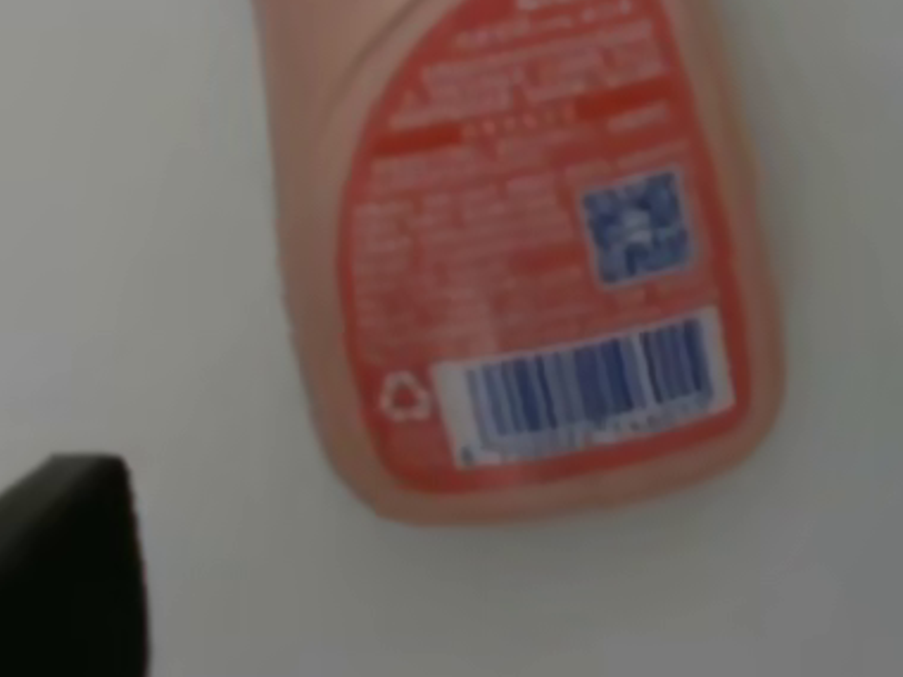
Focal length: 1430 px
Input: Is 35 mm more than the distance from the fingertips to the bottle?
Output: no
